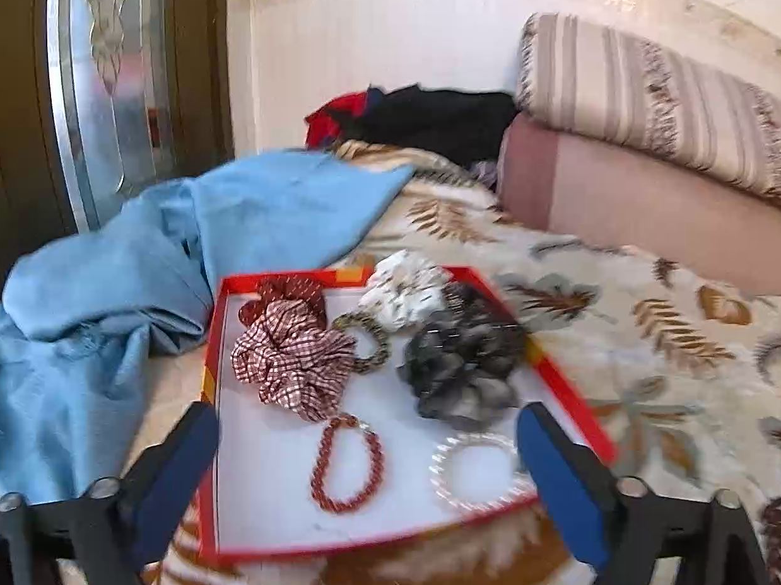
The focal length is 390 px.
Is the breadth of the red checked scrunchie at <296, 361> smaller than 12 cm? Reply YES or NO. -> YES
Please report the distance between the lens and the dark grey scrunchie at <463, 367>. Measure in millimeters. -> Approximately 260 mm
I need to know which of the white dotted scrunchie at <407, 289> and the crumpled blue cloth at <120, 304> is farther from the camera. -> The white dotted scrunchie
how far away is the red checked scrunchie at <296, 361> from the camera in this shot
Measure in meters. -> Approximately 0.263 m
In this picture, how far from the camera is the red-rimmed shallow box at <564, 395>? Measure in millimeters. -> Approximately 271 mm
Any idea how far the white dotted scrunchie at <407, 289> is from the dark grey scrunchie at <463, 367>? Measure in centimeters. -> Approximately 12.0 cm
